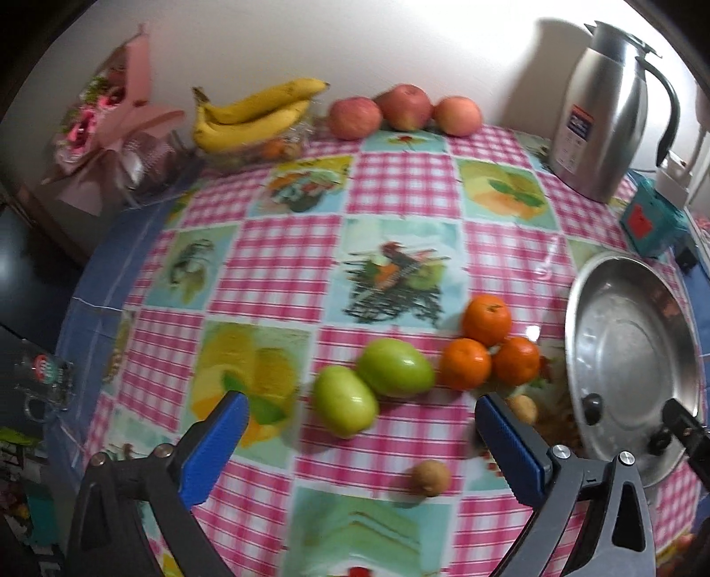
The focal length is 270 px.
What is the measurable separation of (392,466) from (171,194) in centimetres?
53.2

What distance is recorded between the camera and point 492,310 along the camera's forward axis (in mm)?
178

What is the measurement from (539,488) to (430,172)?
325 millimetres

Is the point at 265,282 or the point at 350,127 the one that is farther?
the point at 350,127

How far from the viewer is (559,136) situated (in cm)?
24.0

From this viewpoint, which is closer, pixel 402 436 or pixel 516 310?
pixel 402 436

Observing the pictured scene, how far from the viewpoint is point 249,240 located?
0.927 ft

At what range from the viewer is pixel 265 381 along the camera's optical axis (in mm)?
211

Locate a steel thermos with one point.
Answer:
(608,111)

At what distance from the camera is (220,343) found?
0.232m

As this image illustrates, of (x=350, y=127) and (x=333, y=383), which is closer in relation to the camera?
(x=333, y=383)

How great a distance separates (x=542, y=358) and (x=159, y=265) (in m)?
0.450

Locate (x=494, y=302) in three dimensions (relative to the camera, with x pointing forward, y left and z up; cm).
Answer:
(18.2, -9.8, 0.8)

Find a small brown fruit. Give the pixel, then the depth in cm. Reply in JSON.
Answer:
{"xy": [429, 477], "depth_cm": 14.6}

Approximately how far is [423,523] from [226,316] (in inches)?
9.75

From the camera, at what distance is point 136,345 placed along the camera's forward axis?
0.245 m

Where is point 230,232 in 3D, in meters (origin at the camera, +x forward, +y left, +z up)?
(0.293, 0.157, 0.097)

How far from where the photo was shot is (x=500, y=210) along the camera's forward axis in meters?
0.256

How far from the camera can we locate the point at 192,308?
253mm
